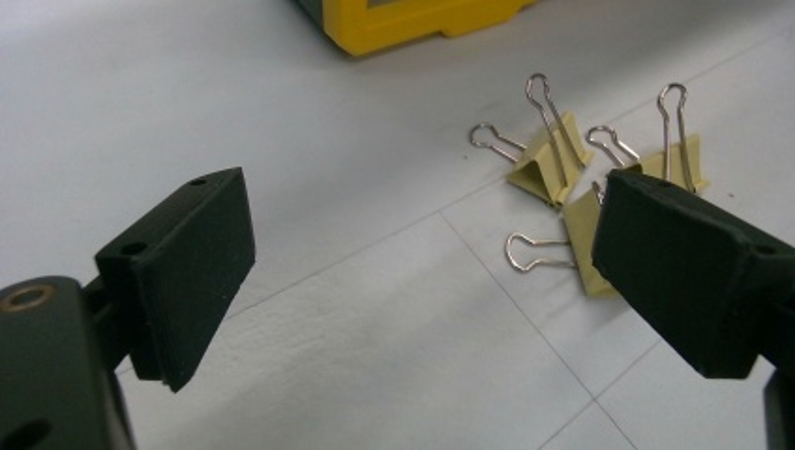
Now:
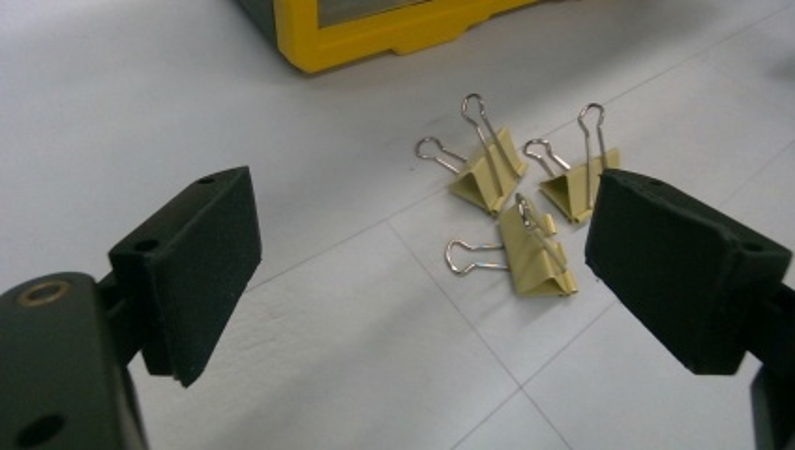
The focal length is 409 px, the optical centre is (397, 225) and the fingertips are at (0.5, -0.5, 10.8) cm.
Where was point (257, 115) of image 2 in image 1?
[301, 100]
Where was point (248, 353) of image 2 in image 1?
[296, 351]
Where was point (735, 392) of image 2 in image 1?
out of view
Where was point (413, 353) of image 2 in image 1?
[473, 356]
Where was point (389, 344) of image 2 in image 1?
[446, 345]
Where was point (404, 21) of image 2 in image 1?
[455, 1]
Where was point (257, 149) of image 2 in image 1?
[301, 136]
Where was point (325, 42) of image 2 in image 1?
[373, 22]
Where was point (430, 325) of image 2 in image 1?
[490, 326]
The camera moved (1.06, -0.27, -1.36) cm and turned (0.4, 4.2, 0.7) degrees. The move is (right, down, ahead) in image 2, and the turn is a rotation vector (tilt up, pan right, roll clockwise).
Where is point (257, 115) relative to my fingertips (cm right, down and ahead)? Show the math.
Match in image 1: (301, 100)
Lens distortion: small
With the camera's turn undone = (301, 100) rotated by (-0.4, -4.2, -0.7) degrees = (267, 102)
Parallax in y = 102 − 115 = -13 px
Pixels from centre = 102 − 225 = -123 px
Depth = (focal length × move down − pixels from centre × move ahead) / parallax = (409 × (-0.27) − (-123) × (-1.36)) / (-13) = (-110.43 − 167.28) / (-13) = -277.71 / (-13) = 21.4 cm
Right of the camera = (x − centre x) × depth / focal length = (257 − 397) × 21.4 / 409 = -7.3 cm
Down from the camera = (y − centre y) × depth / focal length = (115 − 225) × 21.4 / 409 = -5.8 cm
From the fingertips = (right, down, depth) − fingertips = (-7.3, -5.8, 21.4) − (0.5, -0.5, 10.8) = (-7.8, -5.3, 10.6) cm
If I closed now, would that point be between the fingertips? no
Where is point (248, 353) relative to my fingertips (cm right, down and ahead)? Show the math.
Match in image 1: (296, 351)
Lens distortion: small
With the camera's turn undone = (296, 351) rotated by (-0.4, -4.2, -0.7) degrees = (265, 358)
Parallax in x = 265 − 248 = 17 px
Pixels from centre = 265 − 397 = -132 px
Depth = (focal length × move right − pixels from centre × move ahead) / parallax = (409 × 1.06 − (-132) × (-1.36)) / 17 = (433.54 − 179.52) / 17 = 254.02 / 17 = 14.9 cm
Right of the camera = (x − centre x) × depth / focal length = (248 − 397) × 14.9 / 409 = -5.4 cm
Down from the camera = (y − centre y) × depth / focal length = (353 − 225) × 14.9 / 409 = 4.7 cm
From the fingertips = (right, down, depth) − fingertips = (-5.4, 4.7, 14.9) − (0.5, -0.5, 10.8) = (-5.9, 5.2, 4.1) cm
If I closed now, would that point be between the fingertips? no
